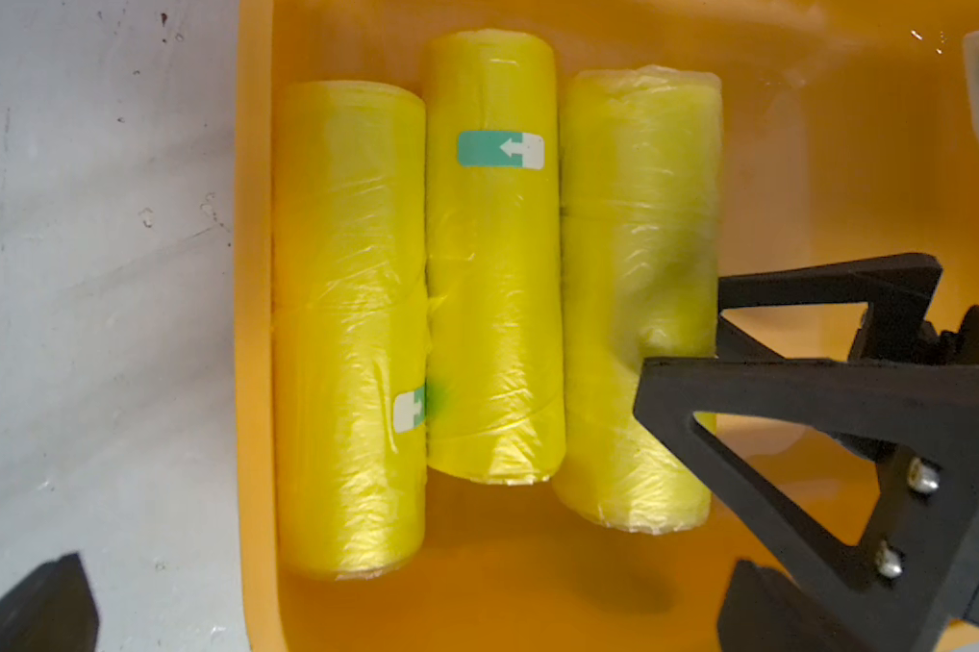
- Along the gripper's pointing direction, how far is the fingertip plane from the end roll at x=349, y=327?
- 0.083 metres along the approach axis.
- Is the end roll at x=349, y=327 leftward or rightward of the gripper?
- Confirmed: left.
